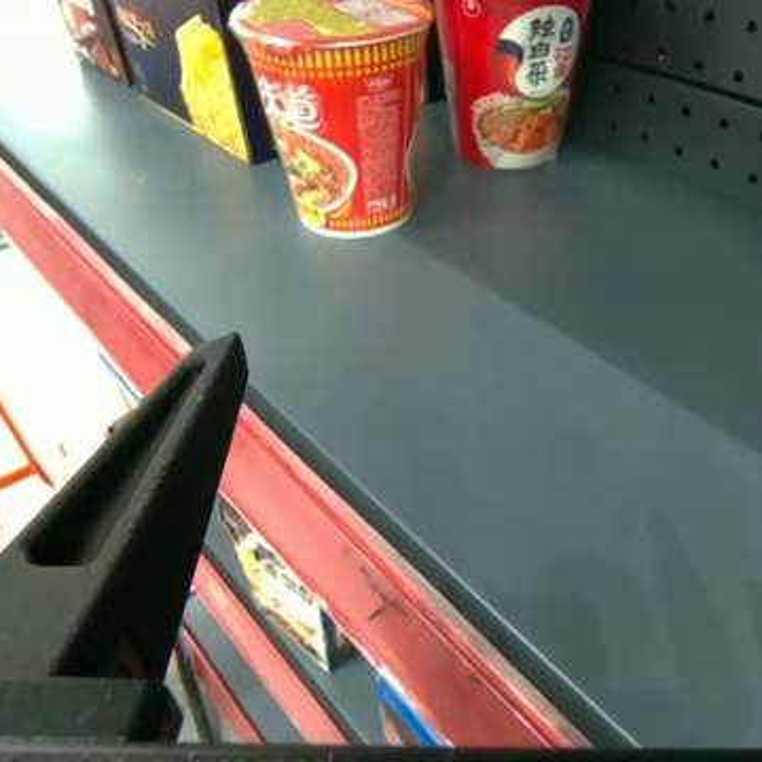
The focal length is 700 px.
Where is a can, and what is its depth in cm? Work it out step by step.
Position in the image: (509, 39)
Endpoints: (447, 84), (572, 84)
Size in the image = 572 - 447 = 125 px
Physical size ≈ 7.9 cm
Depth = focal length · physical size / size in the image = 700 · 7.9 / 125 = 44.2 cm
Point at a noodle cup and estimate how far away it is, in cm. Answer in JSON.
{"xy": [335, 53], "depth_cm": 32.6}
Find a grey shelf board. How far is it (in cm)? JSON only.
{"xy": [515, 356], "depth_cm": 32.8}
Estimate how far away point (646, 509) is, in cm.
27.0
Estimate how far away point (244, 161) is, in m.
0.461
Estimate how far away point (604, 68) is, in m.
0.453
